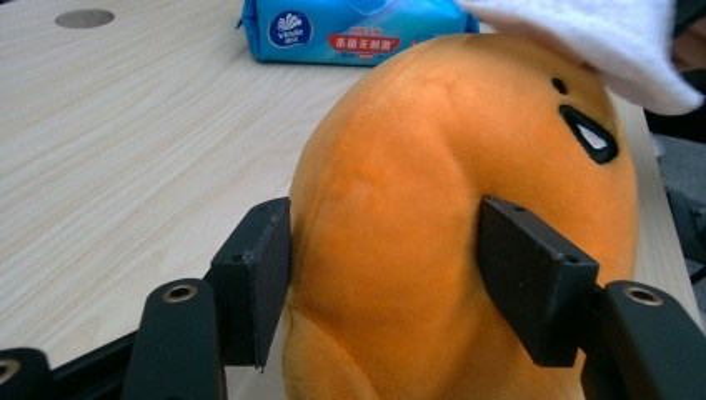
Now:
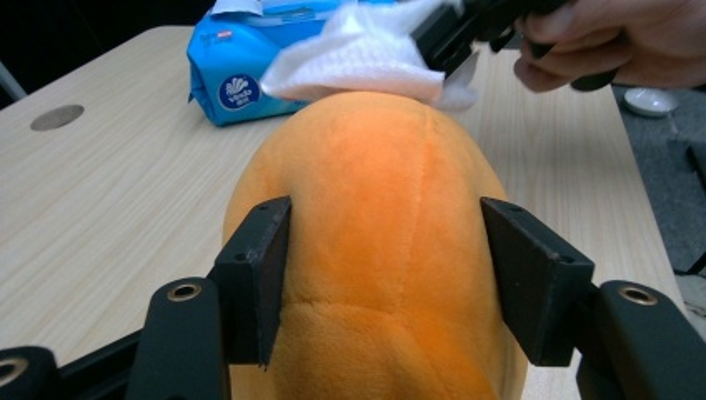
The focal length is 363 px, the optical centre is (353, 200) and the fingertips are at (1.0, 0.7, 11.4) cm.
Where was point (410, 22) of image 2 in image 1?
out of view
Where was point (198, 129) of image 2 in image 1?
[237, 60]
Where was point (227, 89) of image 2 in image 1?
[279, 23]
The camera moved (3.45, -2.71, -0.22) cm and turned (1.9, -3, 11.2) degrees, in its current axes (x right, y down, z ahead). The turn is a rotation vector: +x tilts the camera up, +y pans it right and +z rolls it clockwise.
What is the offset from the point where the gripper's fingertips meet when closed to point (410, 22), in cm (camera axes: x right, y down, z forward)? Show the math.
Same point in image 1: out of view, so can't triangulate
Depth by eye ≈ 14.2 cm
Right of the camera = (x - centre x) · depth / focal length = (410 - 353) · 14.2 / 363 = 2.2 cm
Down from the camera = (y - centre y) · depth / focal length = (22 - 200) · 14.2 / 363 = -7.0 cm
From the fingertips = (right, down, depth) - fingertips = (2.2, -7.0, 14.2) - (1.0, 0.7, 11.4) = (1.2, -7.7, 2.8) cm
If I closed now, would that point be between the fingertips? no
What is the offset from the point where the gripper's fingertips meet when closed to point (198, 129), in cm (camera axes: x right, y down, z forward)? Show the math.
Same point in image 1: (237, 60)
Lens distortion: small
Corrected for the turn = (237, 60) rotated by (-1.9, 3, -11.2) degrees = (236, 98)
Parallax in x = 236 - 198 = 38 px
Pixels from centre = 236 - 353 = -117 px
Depth = (focal length · move right - pixels from centre · move ahead) / parallax = (363 · 3.45 - (-117) · (-0.22)) / 38 = (1252.35 - 25.74) / 38 = 1226.61 / 38 = 32.3 cm
Right of the camera = (x - centre x) · depth / focal length = (198 - 353) · 32.3 / 363 = -13.8 cm
Down from the camera = (y - centre y) · depth / focal length = (129 - 200) · 32.3 / 363 = -6.3 cm
From the fingertips = (right, down, depth) - fingertips = (-13.8, -6.3, 32.3) - (1.0, 0.7, 11.4) = (-14.8, -7.0, 20.9) cm
If I closed now, would that point be between the fingertips? no
